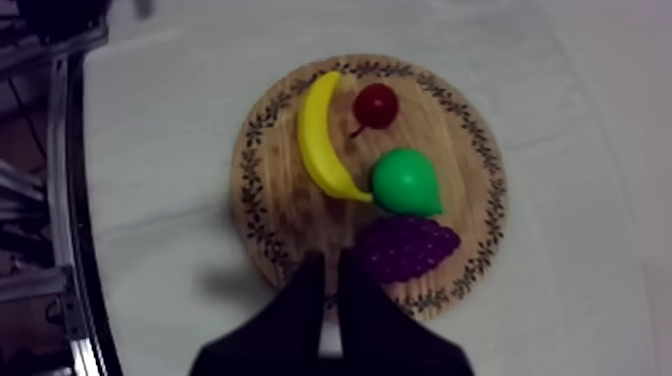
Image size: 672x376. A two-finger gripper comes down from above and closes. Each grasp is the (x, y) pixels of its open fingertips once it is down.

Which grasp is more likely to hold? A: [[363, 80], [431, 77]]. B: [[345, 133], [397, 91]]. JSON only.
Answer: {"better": "B", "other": "misses"}

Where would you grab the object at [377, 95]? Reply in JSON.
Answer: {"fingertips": [[345, 98], [400, 126]]}

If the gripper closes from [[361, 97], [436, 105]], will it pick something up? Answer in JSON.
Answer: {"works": false, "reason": "misses"}

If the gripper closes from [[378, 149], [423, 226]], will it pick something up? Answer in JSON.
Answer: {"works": false, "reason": "too_narrow"}

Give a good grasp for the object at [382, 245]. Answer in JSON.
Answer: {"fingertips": [[361, 206], [437, 170]]}

